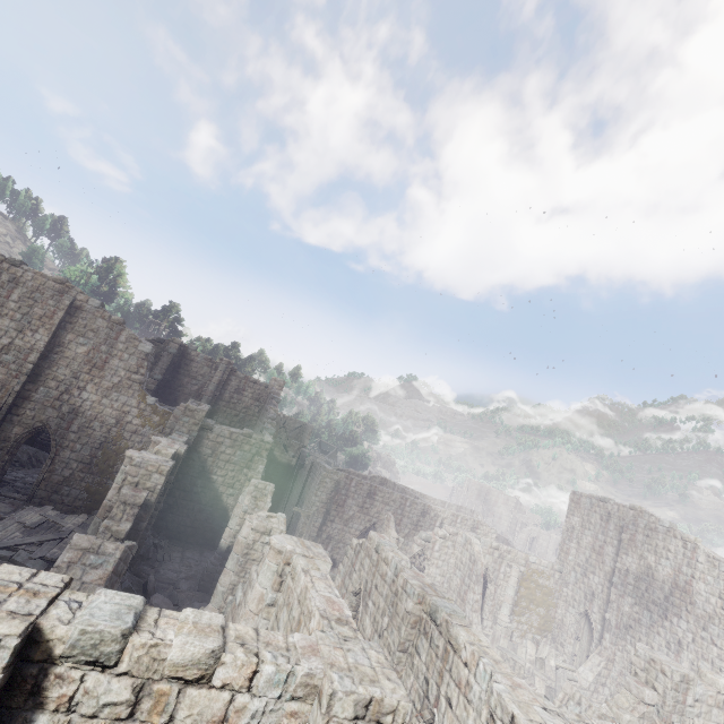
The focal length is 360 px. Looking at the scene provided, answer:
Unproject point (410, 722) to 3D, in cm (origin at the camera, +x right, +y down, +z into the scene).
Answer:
(122, 911, 916)

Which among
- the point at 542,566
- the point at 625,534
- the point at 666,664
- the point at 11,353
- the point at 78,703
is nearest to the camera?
the point at 78,703

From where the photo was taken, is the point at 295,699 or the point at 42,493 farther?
the point at 42,493

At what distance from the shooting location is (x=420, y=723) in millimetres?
8883

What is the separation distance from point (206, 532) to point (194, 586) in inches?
203

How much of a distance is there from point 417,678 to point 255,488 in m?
12.4

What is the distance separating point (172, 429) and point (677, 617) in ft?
105

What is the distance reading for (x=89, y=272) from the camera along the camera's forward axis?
53375 mm

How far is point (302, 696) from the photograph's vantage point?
199 inches

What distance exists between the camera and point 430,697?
8891 mm

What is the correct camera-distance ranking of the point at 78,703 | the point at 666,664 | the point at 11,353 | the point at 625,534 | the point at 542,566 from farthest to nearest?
the point at 542,566
the point at 625,534
the point at 11,353
the point at 666,664
the point at 78,703

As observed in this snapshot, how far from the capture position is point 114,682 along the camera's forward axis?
14.4ft

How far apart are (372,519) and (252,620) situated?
20662mm

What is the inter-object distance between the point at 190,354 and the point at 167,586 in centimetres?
1955

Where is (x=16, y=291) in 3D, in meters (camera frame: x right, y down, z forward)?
(-19.54, -4.00, 20.47)

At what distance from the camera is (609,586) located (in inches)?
994

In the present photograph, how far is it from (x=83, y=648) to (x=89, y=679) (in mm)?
383

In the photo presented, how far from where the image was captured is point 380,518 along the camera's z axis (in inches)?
1137

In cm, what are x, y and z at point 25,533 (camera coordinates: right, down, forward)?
(-1334, 679, 1434)

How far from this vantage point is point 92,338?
21.5 m

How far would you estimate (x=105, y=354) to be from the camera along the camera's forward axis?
21.7 meters

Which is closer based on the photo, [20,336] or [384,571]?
[384,571]

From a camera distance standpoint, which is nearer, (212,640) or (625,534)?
(212,640)
